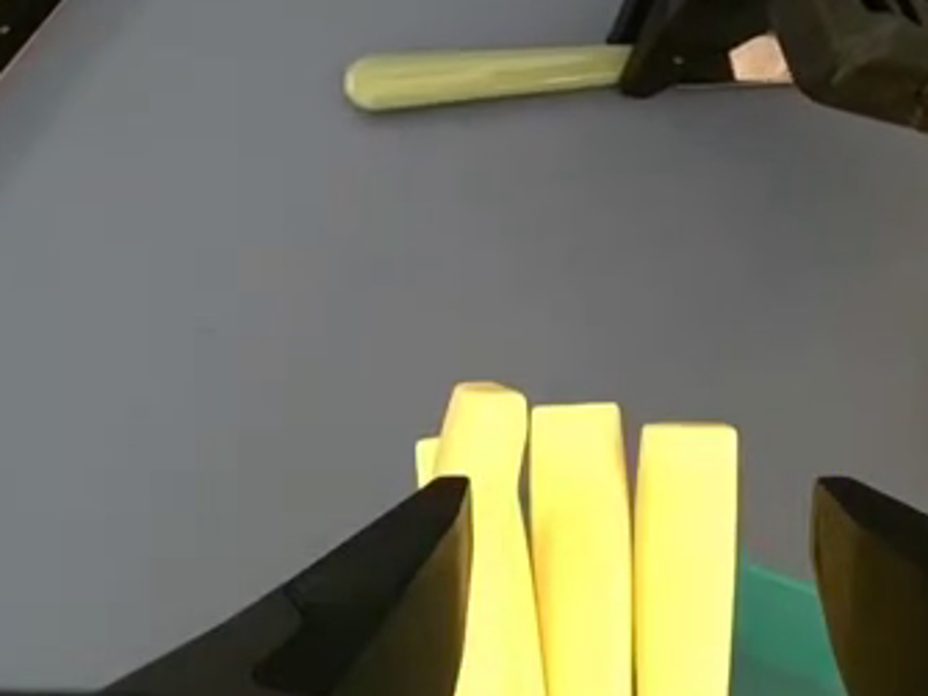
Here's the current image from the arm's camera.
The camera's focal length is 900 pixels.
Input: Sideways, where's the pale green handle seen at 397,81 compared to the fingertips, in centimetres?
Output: left 6.2
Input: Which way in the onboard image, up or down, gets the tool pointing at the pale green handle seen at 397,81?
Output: up
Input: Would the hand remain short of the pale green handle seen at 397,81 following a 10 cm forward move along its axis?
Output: Yes
